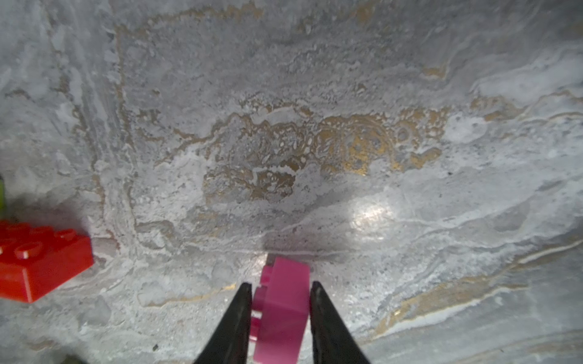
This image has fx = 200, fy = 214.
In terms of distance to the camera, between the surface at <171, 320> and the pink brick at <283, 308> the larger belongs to the surface at <171, 320>.
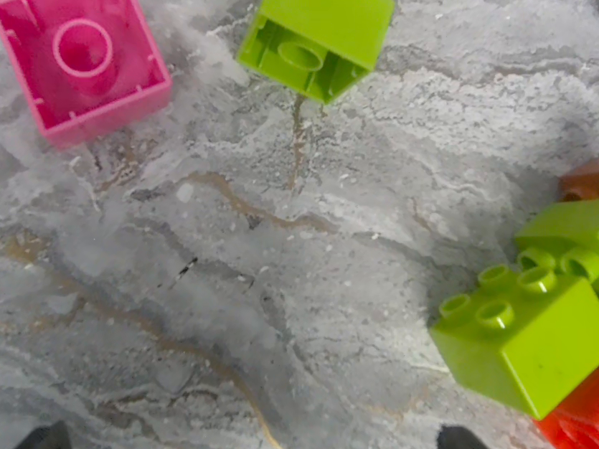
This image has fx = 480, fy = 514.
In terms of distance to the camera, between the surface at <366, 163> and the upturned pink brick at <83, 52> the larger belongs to the surface at <366, 163>.
